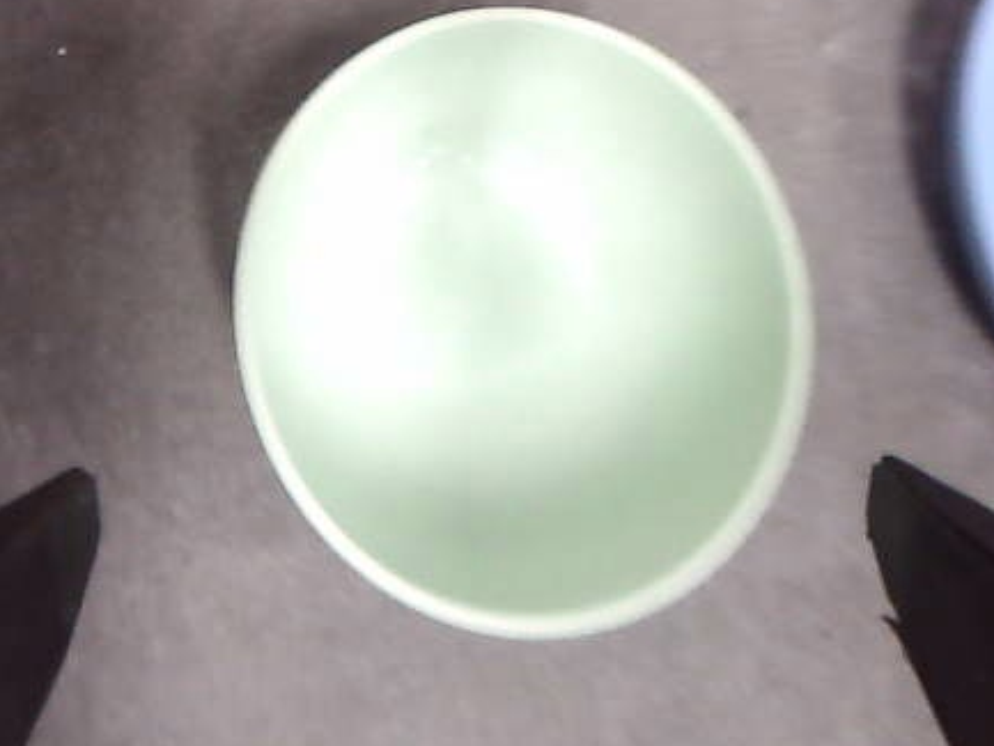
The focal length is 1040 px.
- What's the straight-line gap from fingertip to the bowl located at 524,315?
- 15.3cm.
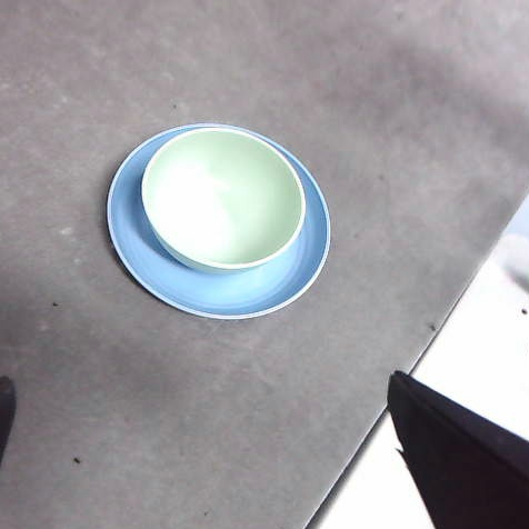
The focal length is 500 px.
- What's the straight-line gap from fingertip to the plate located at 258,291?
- 32.1cm.
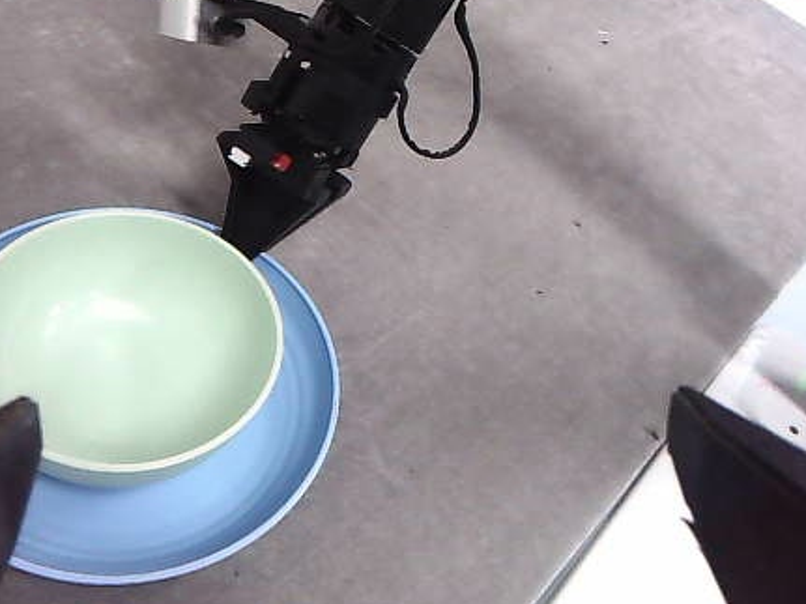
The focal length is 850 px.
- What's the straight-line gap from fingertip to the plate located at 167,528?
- 28.3cm.
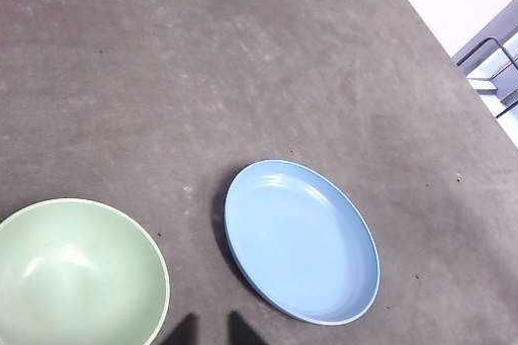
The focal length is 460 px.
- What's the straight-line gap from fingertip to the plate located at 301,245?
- 40.8cm.
